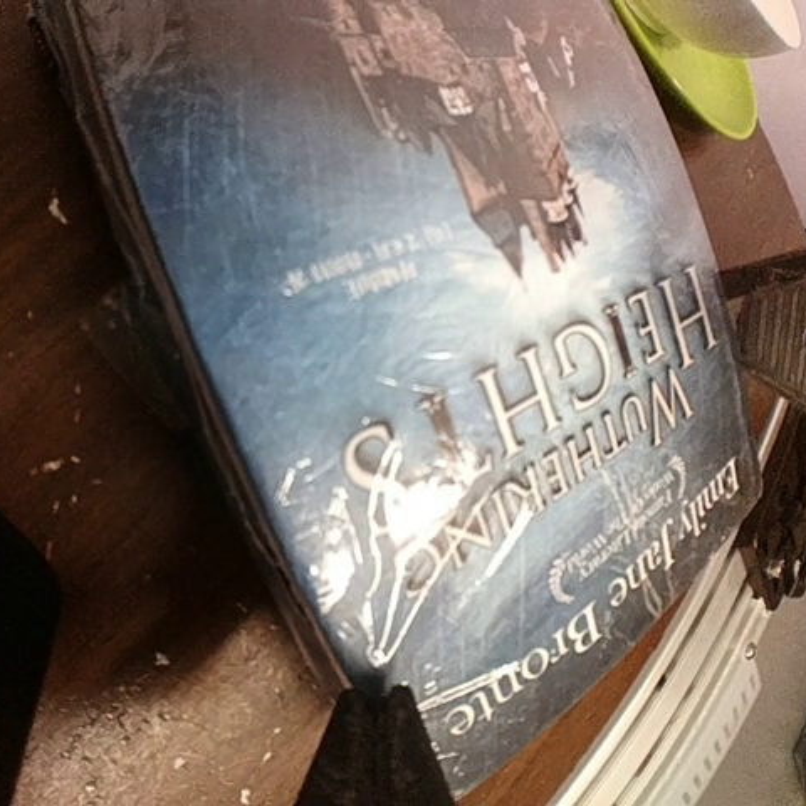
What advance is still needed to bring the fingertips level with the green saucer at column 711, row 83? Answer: 23.1 centimetres.
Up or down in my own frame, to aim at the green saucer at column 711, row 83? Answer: Up.
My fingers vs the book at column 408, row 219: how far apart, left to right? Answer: 0.6 centimetres to the right.
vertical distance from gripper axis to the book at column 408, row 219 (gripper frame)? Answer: 8.0 centimetres up.
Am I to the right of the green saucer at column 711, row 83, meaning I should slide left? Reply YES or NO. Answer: NO.
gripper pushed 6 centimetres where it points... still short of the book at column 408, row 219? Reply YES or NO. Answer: NO.
